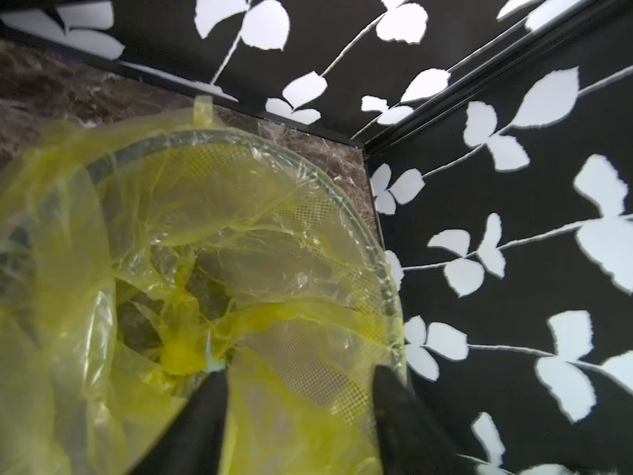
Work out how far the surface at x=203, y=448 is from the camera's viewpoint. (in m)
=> ~0.076m
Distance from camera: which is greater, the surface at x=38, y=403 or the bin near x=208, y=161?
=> the bin near x=208, y=161
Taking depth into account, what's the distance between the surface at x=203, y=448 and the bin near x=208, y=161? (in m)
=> ~0.145m
